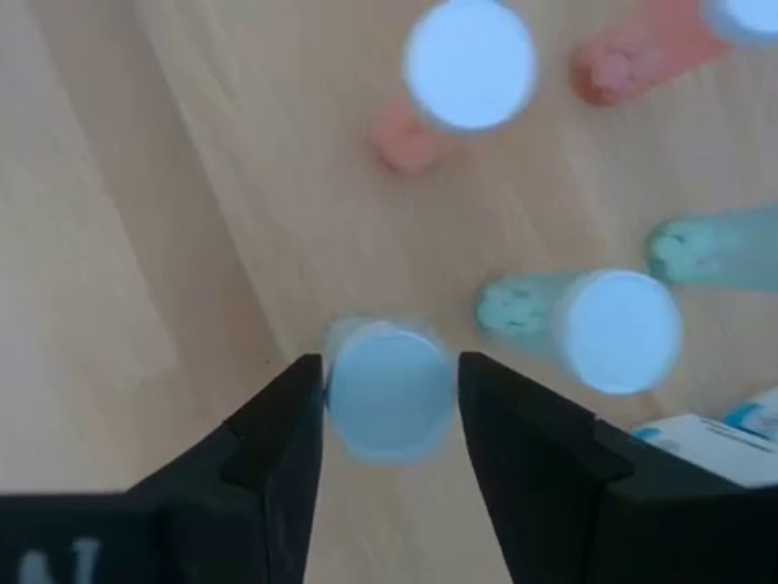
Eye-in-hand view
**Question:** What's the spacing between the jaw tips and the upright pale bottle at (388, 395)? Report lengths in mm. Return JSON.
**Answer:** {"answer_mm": 5}

